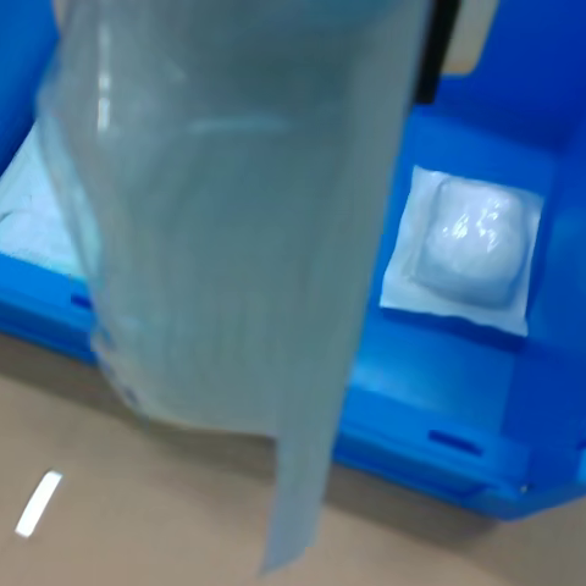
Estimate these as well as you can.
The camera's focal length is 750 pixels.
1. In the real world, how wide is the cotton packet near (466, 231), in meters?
0.065
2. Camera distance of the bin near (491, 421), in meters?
0.351
